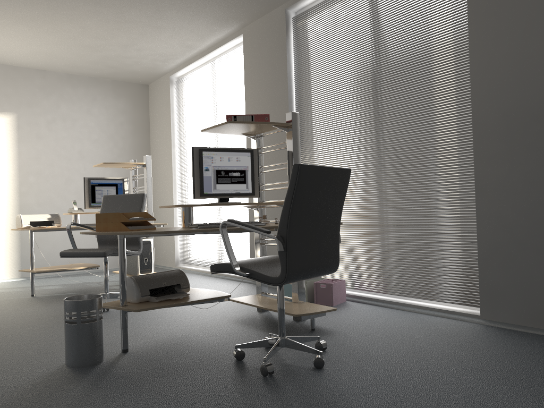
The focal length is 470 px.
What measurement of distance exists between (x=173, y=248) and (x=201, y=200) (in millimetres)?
1058

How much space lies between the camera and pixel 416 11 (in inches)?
147

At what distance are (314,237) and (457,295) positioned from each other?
5.29ft

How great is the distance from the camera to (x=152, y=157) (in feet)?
25.2

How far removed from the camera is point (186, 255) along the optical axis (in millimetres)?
6921

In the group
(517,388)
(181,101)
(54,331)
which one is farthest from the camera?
(181,101)

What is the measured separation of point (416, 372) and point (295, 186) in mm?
1103

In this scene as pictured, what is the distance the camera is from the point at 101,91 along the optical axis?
7.31m

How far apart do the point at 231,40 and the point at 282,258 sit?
4155mm

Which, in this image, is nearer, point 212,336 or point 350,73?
point 212,336

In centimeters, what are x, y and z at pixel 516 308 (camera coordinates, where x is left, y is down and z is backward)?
(-159, 68, -307)

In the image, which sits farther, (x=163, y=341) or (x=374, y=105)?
(x=374, y=105)

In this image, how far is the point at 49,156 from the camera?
6.82 meters

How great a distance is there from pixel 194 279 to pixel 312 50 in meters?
3.14

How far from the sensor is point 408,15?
12.4 feet

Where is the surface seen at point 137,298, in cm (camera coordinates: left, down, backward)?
(82, 58, -289)

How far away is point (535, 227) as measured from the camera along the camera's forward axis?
9.72 feet

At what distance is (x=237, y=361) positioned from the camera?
2.60 metres

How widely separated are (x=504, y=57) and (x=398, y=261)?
172 centimetres

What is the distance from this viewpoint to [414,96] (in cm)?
374

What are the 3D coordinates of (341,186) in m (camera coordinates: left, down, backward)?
(-0.38, -0.10, -2.57)

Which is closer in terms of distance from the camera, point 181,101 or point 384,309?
point 384,309

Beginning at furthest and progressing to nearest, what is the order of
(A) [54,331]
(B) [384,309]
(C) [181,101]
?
(C) [181,101]
(B) [384,309]
(A) [54,331]
